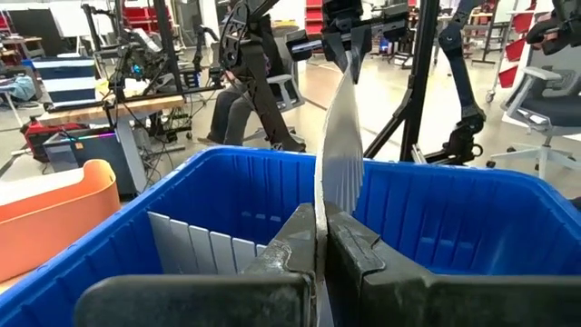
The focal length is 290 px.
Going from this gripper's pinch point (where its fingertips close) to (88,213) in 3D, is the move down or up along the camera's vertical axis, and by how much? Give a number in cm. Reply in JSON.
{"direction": "down", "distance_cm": 6.4}

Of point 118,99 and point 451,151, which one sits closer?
point 451,151

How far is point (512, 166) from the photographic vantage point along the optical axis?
2099 mm

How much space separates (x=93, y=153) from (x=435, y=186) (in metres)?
2.071

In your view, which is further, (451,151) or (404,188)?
(451,151)

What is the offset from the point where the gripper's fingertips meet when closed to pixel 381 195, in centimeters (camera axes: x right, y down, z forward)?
(11.1, 2.1, 28.9)

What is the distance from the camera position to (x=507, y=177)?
0.353 metres

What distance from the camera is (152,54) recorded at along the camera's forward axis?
6.313 ft

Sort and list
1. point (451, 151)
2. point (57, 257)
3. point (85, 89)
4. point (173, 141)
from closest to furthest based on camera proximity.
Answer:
point (57, 257) → point (451, 151) → point (85, 89) → point (173, 141)

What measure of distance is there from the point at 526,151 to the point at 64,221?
253.0 centimetres

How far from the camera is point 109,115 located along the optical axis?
1.605m

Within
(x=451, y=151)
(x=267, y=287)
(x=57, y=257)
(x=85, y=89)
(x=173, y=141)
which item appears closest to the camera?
(x=267, y=287)

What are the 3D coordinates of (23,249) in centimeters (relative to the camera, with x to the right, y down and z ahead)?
(-44.4, 13.7, 48.0)

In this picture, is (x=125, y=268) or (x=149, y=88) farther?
(x=149, y=88)

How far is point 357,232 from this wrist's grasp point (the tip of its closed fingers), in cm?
3.1

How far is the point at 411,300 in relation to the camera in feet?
0.136

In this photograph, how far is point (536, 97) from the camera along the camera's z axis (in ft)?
6.180

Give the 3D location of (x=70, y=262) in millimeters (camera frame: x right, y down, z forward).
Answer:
(-217, 94, 284)

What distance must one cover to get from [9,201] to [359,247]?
77.2cm

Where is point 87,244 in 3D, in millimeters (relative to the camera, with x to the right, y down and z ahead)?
(-212, 81, 301)

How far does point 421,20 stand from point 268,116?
16.12 inches

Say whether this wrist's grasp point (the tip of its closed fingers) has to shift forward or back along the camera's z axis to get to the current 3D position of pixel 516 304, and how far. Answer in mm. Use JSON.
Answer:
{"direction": "back", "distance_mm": 74}

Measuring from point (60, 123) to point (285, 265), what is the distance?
1923 mm

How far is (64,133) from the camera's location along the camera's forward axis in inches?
71.86

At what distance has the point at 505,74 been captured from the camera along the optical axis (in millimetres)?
3207

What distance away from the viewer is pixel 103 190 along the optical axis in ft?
1.707
